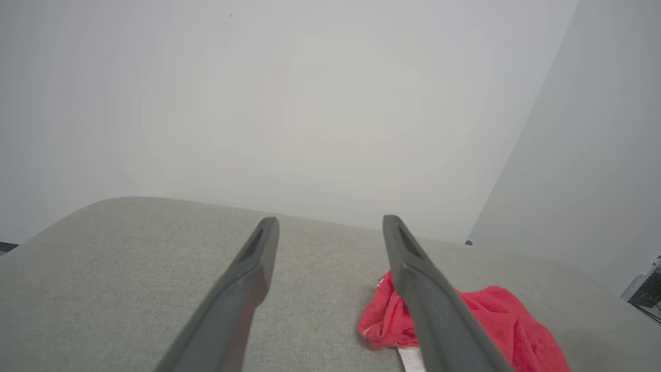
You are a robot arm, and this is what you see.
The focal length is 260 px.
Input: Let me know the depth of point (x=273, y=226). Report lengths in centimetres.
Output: ~9.6 centimetres.
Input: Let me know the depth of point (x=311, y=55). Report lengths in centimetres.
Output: ~53.9 centimetres.
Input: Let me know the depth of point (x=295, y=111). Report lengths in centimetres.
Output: ~58.4 centimetres.
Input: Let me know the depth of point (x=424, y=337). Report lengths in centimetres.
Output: ~6.9 centimetres.
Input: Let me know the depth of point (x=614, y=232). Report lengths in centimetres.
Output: ~86.0 centimetres.
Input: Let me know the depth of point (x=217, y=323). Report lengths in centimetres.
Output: ~6.3 centimetres.
